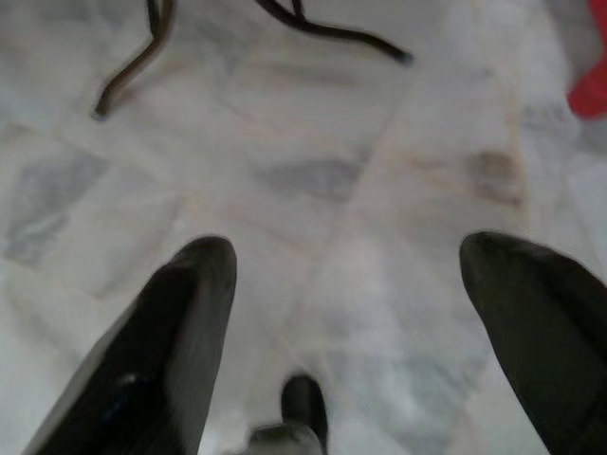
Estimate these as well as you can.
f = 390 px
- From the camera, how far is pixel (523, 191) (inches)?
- Pixel (523, 191) sits 27in from the camera.
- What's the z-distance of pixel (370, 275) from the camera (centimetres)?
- From where the picture was taken, pixel (370, 275) is about 65cm away.
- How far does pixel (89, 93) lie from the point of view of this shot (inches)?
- Pixel (89, 93) lies at roughly 33in from the camera.
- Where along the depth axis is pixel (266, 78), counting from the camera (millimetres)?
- The camera is separated from pixel (266, 78) by 807mm.
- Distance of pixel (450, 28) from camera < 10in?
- no
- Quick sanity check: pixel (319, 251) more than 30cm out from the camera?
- yes
